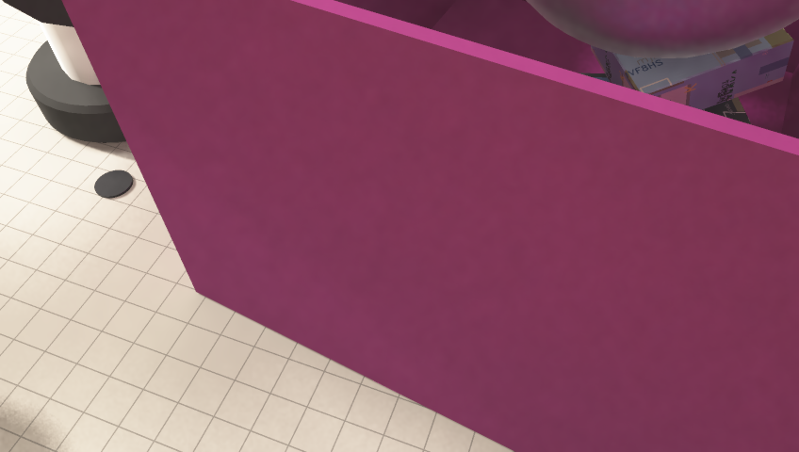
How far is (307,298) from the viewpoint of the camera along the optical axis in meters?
0.299

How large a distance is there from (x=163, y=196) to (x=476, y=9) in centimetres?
37.0

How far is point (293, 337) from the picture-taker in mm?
345

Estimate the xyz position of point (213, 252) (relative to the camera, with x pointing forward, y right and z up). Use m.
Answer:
(0.315, -0.096, -0.014)

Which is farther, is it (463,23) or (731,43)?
(463,23)

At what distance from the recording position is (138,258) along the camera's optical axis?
38.6cm

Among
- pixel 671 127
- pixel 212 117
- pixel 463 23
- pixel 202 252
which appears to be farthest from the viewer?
pixel 463 23

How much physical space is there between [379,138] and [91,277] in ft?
0.876

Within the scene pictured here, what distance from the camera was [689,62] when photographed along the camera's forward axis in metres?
0.331

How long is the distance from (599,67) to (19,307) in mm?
453

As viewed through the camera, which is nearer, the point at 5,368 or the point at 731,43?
the point at 731,43

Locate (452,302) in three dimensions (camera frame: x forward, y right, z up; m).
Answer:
(0.238, 0.021, -0.030)

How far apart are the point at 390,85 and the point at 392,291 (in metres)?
0.106

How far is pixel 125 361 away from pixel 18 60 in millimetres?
324

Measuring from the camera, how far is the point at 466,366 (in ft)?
0.886

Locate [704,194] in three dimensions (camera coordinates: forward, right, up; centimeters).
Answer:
(14.9, 7.4, 0.8)

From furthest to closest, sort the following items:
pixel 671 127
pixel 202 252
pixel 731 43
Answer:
pixel 202 252, pixel 731 43, pixel 671 127

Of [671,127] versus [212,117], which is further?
[212,117]

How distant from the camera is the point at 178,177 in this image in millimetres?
275

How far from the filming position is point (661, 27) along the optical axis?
0.258 metres

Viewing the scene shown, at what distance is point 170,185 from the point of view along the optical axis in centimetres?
28.5

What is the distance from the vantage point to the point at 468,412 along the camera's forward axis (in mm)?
303
